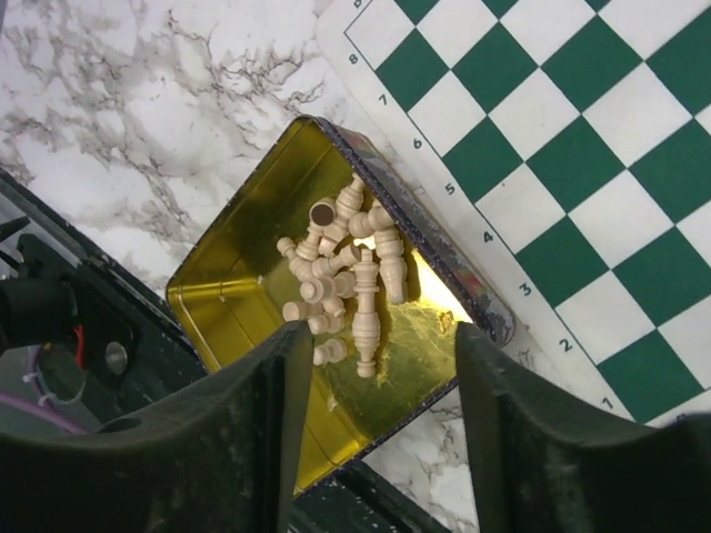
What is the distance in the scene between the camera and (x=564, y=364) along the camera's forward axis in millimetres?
256

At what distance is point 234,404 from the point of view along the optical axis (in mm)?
85

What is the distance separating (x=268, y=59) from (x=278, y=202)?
107mm

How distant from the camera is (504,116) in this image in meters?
0.27

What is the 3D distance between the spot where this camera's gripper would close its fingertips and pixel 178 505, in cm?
9.3

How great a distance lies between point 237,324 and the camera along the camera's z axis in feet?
1.22

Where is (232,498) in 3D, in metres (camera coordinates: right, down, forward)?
(-0.020, 0.038, 0.080)

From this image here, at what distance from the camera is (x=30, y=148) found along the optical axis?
52.5cm

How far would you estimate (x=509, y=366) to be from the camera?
99mm

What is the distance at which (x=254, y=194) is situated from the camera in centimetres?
31.2

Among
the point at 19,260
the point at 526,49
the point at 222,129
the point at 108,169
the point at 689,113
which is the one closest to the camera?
the point at 689,113

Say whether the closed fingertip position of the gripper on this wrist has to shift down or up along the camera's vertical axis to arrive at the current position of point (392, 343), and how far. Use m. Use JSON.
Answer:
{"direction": "down", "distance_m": 0.030}

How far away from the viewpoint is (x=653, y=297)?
231mm

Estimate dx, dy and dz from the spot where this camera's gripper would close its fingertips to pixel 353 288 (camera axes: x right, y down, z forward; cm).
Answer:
(-0.9, -0.6, 16.2)

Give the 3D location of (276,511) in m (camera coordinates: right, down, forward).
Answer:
(-0.017, 0.053, 0.104)

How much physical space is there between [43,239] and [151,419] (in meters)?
0.52

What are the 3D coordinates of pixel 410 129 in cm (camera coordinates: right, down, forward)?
(3.4, -8.5, 29.7)

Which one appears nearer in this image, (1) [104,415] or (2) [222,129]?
(2) [222,129]

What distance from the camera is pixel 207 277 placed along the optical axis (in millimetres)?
360

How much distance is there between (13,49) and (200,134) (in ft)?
0.96

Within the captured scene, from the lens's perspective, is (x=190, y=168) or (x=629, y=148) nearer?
(x=629, y=148)

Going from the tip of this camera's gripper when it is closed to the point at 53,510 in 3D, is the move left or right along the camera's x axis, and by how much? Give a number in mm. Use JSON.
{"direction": "left", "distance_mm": 36}

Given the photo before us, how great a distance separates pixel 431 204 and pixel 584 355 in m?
0.12

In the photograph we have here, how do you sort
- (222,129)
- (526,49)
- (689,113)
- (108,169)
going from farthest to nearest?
(108,169), (222,129), (526,49), (689,113)

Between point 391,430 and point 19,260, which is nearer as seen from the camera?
point 391,430

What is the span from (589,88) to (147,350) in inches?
15.90

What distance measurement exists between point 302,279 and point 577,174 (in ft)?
0.59
